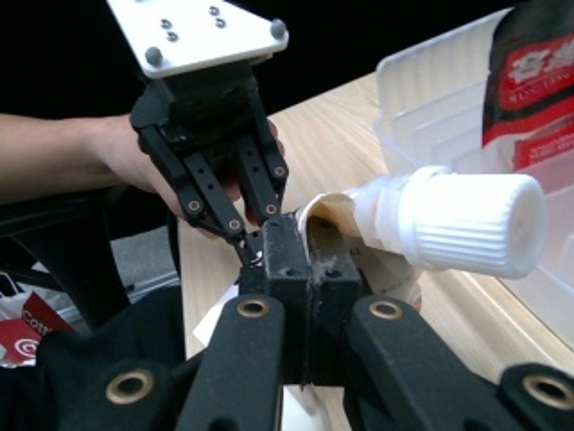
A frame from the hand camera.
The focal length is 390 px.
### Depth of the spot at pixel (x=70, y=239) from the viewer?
~40.0 cm

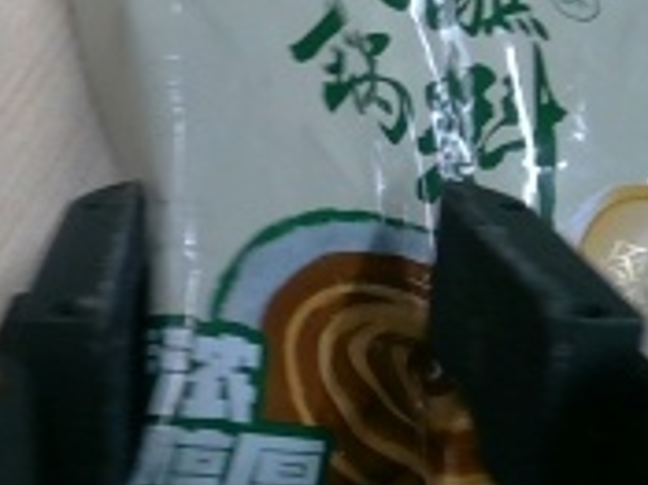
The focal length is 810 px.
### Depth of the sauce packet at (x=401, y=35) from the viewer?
~12.2 cm

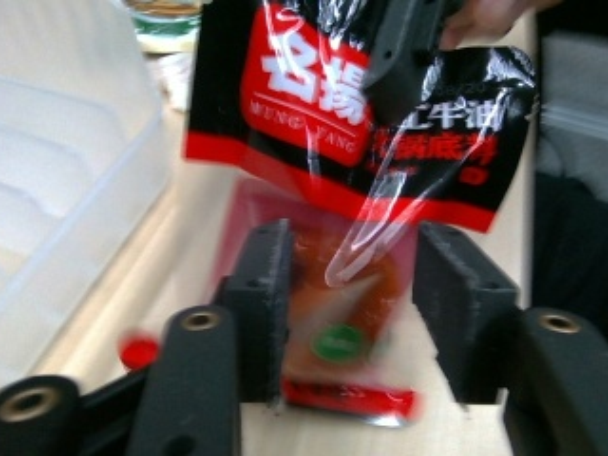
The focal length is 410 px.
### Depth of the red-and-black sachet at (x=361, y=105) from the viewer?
~13.2 cm

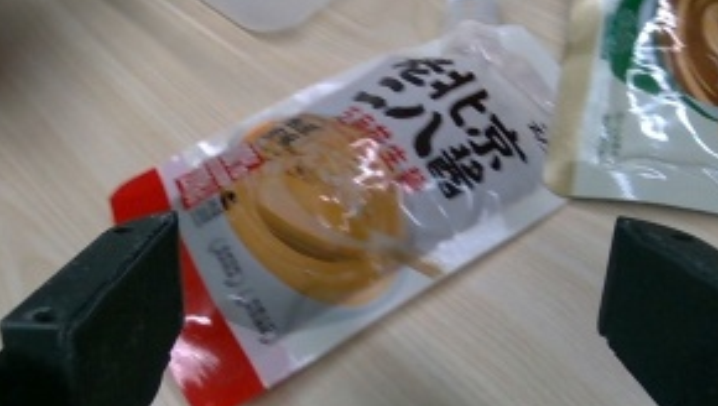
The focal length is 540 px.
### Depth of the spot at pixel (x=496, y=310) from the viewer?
~15.5 cm

